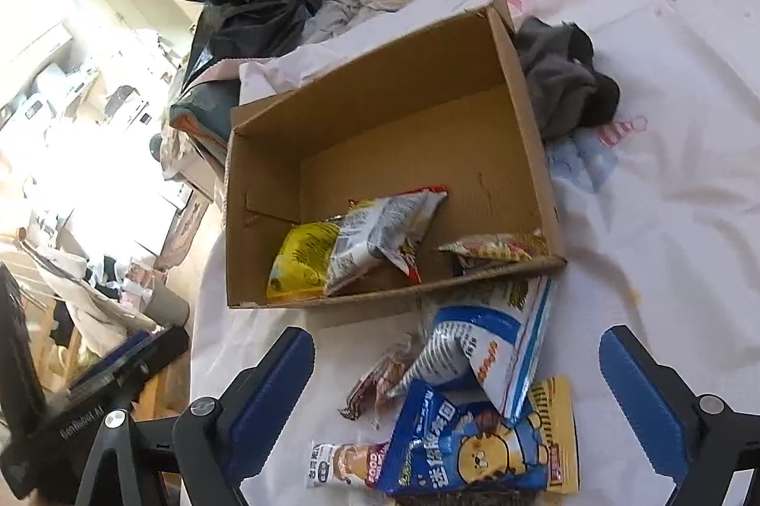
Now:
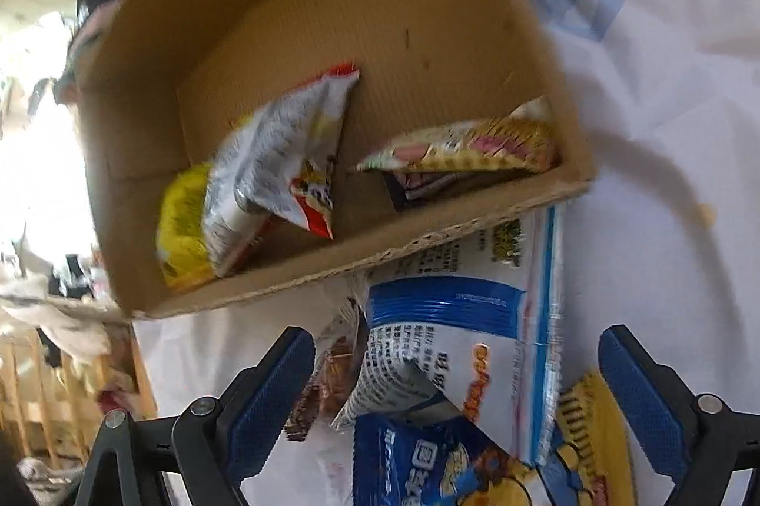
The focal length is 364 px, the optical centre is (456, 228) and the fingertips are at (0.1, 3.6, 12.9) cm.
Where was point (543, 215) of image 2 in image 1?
[542, 285]
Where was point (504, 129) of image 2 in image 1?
[526, 239]
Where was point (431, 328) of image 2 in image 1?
[470, 325]
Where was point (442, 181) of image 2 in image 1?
[487, 265]
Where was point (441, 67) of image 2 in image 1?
[498, 200]
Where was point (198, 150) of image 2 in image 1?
[312, 209]
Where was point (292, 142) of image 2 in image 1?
[403, 224]
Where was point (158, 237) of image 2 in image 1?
[277, 260]
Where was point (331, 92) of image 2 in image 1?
[428, 200]
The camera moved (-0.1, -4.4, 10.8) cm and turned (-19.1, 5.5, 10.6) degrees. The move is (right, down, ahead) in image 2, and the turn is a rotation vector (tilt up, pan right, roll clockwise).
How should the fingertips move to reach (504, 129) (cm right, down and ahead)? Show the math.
Match in image 1: (526, 239)
Lens distortion: too large to triangulate
Depth by eye ≈ 13.9 cm
Right of the camera = (x − centre x) × depth ÷ focal length = (504 − 456) × 13.9 ÷ 364 = 1.8 cm
Down from the camera = (y − centre y) × depth ÷ focal length = (129 − 228) × 13.9 ÷ 364 = -3.8 cm
From the fingertips = (right, down, depth) − fingertips = (1.8, -3.8, 13.9) − (0.1, 3.6, 12.9) = (1.7, -7.4, 1.0) cm
Would the fingertips close on that exact spot? no
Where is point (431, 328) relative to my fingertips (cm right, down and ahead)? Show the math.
Match in image 1: (470, 325)
Lens distortion: small
With the camera's turn undone = (470, 325) rotated by (19.1, -5.5, -10.6) degrees = (441, 201)
Parallax in y = 201 − 328 = -127 px
Pixels from centre = 201 − 228 = -27 px
Depth = (focal length × move down − pixels from centre × move ahead) ÷ parallax = (364 × (-4.4) − (-27) × 10.8) ÷ (-127) = (-1601.6 − (-291.6)) ÷ (-127) = -1310 ÷ (-127) = 10.3 cm
Right of the camera = (x − centre x) × depth ÷ focal length = (431 − 456) × 10.3 ÷ 364 = -0.7 cm
Down from the camera = (y − centre y) × depth ÷ focal length = (328 − 228) × 10.3 ÷ 364 = 2.8 cm
From the fingertips = (right, down, depth) − fingertips = (-0.7, 2.8, 10.3) − (0.1, 3.6, 12.9) = (-0.8, -0.8, -2.6) cm
Would the fingertips close on that exact spot? maybe
